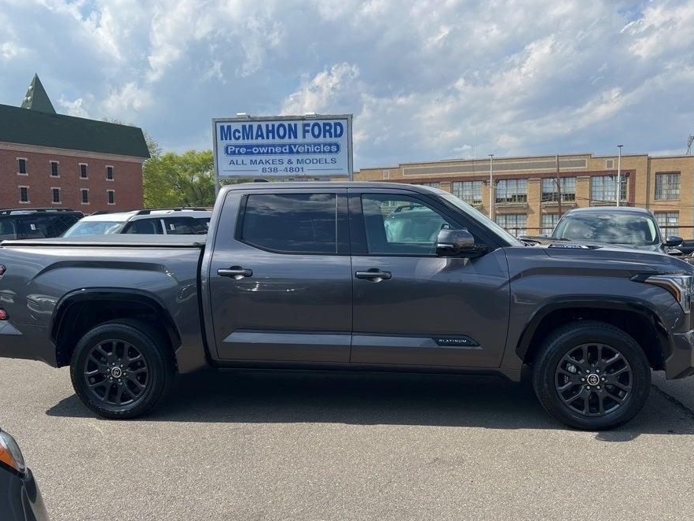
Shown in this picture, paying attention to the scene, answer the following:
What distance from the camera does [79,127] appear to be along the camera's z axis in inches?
2851

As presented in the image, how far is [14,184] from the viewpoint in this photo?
64.5 meters

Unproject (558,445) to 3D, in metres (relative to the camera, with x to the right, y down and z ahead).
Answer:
(1.50, 1.31, 4.08)

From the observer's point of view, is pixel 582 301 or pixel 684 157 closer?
pixel 582 301

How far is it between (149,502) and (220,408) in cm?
167

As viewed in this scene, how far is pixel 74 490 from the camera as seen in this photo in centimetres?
355

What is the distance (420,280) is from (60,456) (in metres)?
2.83

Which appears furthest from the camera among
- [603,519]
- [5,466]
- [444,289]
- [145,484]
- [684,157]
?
[684,157]

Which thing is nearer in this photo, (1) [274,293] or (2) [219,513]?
(2) [219,513]

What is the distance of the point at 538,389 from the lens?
433 cm

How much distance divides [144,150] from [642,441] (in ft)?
265

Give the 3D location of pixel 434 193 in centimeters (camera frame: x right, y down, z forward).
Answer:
(70, -53, 467)

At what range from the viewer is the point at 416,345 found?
4.43 m

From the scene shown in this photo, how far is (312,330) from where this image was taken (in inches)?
180

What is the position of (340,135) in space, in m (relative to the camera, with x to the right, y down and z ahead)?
(-0.17, -3.40, 15.93)

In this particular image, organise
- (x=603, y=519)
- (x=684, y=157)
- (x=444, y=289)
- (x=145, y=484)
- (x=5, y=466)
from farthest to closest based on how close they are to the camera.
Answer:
(x=684, y=157), (x=444, y=289), (x=145, y=484), (x=603, y=519), (x=5, y=466)

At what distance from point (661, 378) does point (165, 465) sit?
4.74 meters

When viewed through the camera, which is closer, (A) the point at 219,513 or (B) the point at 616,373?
(A) the point at 219,513

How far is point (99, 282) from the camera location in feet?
15.5

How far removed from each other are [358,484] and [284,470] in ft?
1.71

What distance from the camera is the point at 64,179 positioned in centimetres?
6928

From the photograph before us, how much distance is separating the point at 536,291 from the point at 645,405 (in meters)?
1.64

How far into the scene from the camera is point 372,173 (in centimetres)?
6052
